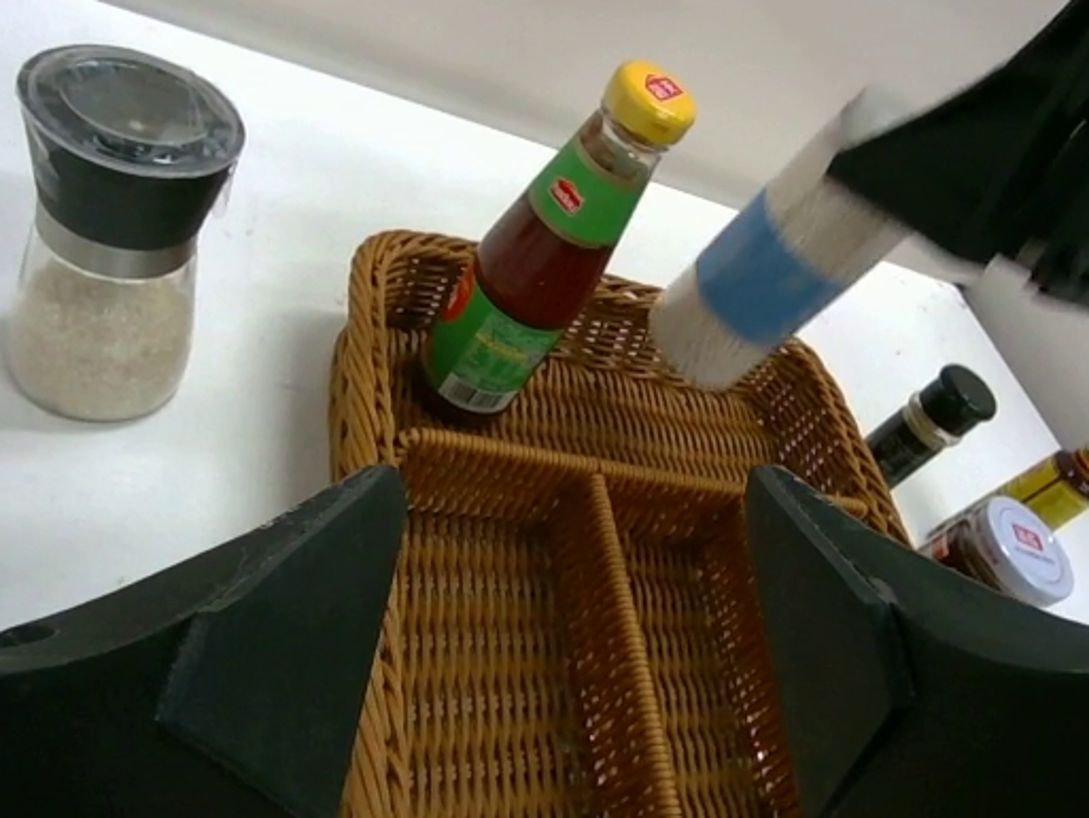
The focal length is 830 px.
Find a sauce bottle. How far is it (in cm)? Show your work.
Pixel: (533, 275)
Edges: (512, 207), (599, 274)
Apparent size = √((599 − 512)² + (274 − 207)²) = 110 px
True size ≈ 4.4 cm
Distance = focal length × true size / apparent size = 830 × 4.4 / 110 = 33.2 cm
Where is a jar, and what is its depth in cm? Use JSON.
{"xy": [132, 137], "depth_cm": 24.6}
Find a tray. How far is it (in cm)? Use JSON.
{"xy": [572, 721], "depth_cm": 33.5}
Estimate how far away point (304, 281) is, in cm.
42.6
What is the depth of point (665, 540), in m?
0.417
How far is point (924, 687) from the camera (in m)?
0.069
